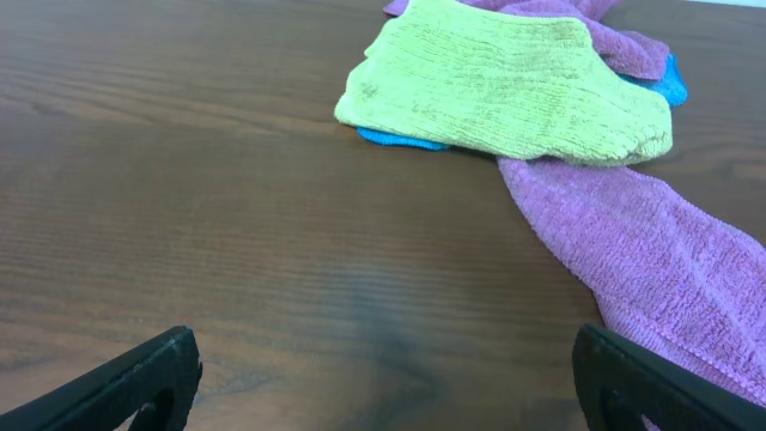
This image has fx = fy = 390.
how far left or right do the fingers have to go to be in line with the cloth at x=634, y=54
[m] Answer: 0.206 metres right
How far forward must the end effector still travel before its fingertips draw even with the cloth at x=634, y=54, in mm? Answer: 268 millimetres
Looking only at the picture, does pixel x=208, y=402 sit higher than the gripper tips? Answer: no
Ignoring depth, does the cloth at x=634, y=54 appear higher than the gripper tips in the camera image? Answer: yes
